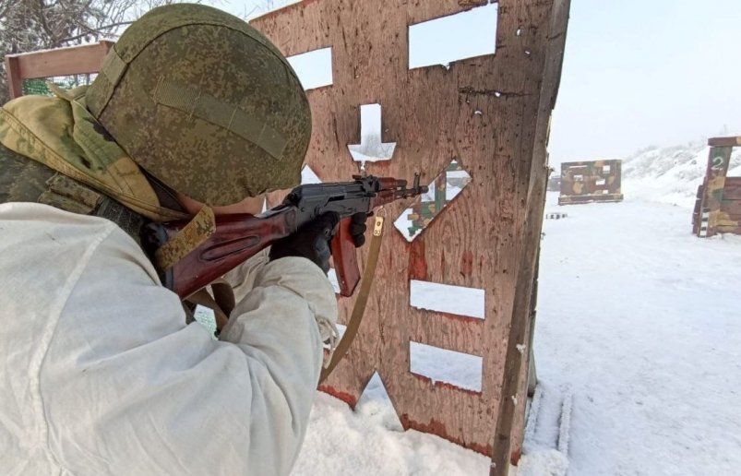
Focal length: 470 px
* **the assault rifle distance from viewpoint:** 94.0 cm
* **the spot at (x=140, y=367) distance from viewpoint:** 63.6 cm
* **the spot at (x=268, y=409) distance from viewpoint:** 70.3 cm
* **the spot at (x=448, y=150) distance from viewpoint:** 134.0 cm
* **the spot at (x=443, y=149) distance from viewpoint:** 134.7 cm
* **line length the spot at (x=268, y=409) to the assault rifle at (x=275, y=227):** 36.6 cm
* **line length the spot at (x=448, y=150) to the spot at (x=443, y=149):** 1.7 cm
